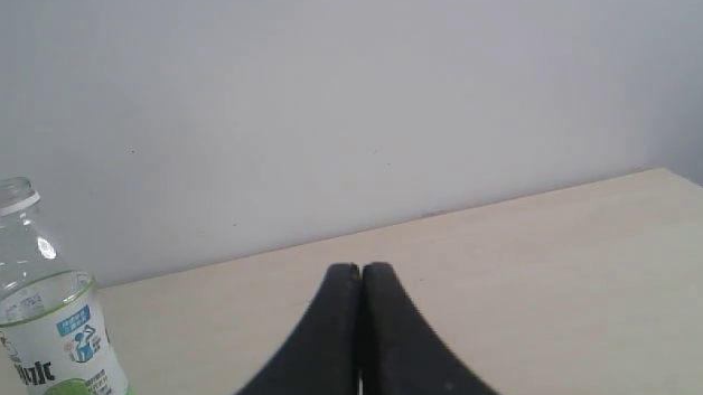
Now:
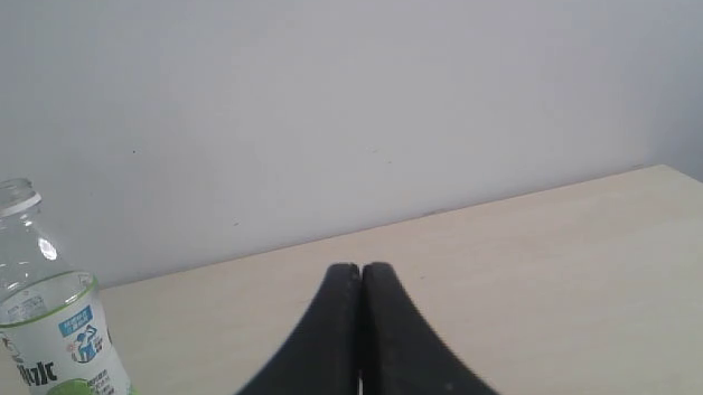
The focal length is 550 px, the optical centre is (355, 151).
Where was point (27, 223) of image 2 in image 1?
[26, 222]
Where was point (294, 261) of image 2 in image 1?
[294, 262]
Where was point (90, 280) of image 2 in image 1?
[88, 279]
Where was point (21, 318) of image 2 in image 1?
[20, 317]
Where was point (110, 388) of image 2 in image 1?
[108, 389]
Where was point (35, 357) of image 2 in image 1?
[32, 357]
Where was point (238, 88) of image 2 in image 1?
[239, 88]
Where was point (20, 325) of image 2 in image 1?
[18, 324]
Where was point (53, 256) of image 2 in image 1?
[51, 256]
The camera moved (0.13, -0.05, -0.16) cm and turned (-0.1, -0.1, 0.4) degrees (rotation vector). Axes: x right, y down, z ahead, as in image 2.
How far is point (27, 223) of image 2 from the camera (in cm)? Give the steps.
Same point in image 1: (26, 222)
Lens distortion: small
Corrected for the turn = (26, 222) rotated by (0.1, 0.1, -0.4) degrees = (28, 223)
Parallax in x = 28 - 27 = 1 px, too small to triangulate
Depth by eye ~ 38.4 cm
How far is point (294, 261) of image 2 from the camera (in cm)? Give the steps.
Same point in image 1: (294, 262)
Lens distortion: small
Corrected for the turn = (294, 262) rotated by (0.1, 0.1, -0.4) degrees = (296, 261)
Parallax in x = 296 - 294 = 2 px, too small to triangulate
Depth by eye ~ 69.2 cm
